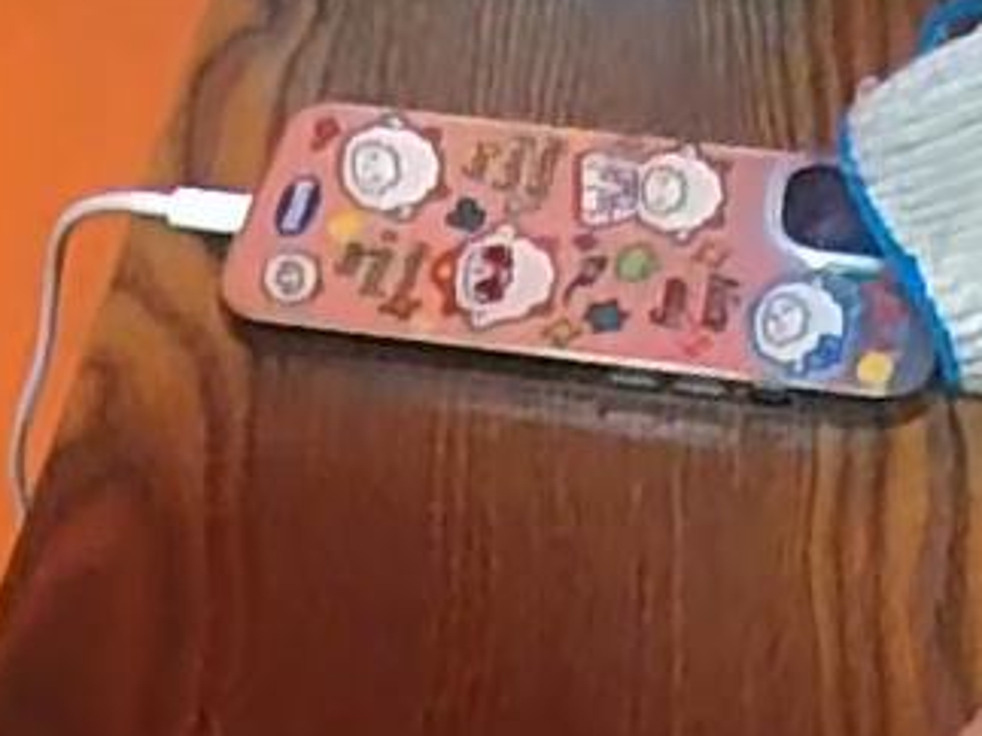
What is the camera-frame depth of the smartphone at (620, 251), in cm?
38.6
